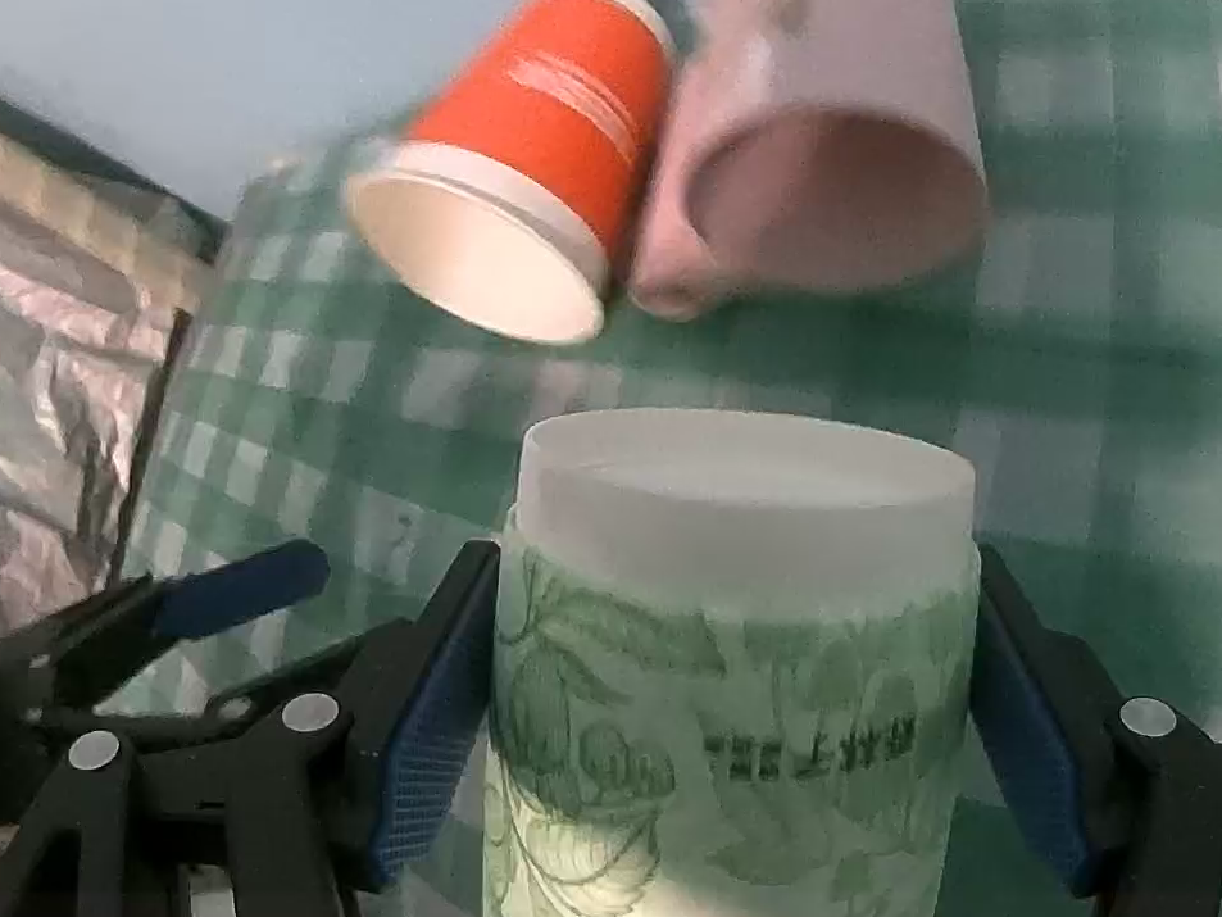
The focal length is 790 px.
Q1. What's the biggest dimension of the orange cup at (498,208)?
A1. About 0.124 meters.

